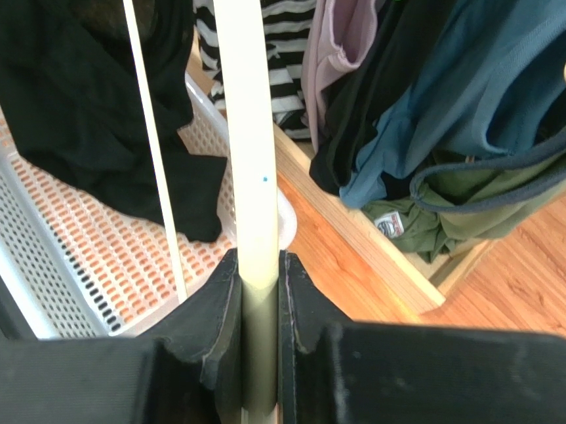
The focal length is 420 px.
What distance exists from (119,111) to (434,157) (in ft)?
1.07

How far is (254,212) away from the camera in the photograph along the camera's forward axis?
10.6 centimetres

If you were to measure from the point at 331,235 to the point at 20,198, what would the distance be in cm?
38.7

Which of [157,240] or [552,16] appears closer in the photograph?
[552,16]

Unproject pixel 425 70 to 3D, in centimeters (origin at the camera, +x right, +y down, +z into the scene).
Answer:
(15.8, -15.8, 47.8)

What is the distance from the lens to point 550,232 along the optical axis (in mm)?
642

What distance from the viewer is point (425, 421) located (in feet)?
0.10

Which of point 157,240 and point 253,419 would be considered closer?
point 253,419

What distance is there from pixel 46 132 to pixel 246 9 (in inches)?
14.05

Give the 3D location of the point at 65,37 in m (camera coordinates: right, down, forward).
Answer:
(-0.170, -0.137, 0.317)

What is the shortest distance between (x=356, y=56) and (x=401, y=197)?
0.25m

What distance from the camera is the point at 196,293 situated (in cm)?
9.9

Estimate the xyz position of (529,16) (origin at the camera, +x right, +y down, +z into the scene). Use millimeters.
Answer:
(169, -134, 296)

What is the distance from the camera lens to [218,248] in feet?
1.70

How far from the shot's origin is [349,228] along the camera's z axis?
1.782 feet

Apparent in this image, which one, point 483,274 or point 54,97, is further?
point 483,274

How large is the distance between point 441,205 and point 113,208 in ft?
1.13

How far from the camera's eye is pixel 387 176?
53.9cm

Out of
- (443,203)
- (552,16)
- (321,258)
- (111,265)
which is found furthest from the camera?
(321,258)

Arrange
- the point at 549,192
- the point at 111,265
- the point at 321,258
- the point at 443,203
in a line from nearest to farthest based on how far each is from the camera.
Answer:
1. the point at 549,192
2. the point at 443,203
3. the point at 111,265
4. the point at 321,258

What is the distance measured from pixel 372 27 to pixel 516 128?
0.456 feet

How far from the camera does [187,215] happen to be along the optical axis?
495mm

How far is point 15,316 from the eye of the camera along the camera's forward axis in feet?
1.44
